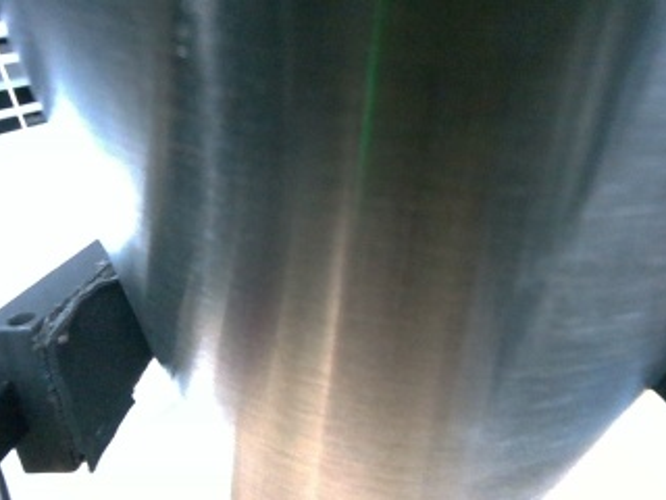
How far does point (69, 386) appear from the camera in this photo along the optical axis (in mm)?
66

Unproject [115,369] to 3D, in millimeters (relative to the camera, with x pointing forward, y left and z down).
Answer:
(76, 36, 20)

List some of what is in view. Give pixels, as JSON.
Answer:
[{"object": "pot", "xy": [413, 251]}]

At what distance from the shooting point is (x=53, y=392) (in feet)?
0.211

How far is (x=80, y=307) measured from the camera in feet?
0.221

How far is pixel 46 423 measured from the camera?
6.6 cm

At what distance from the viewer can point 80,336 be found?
68 millimetres

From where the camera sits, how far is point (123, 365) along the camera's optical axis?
0.257ft

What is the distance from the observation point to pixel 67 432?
0.221 ft

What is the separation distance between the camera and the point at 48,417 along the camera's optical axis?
0.216 ft
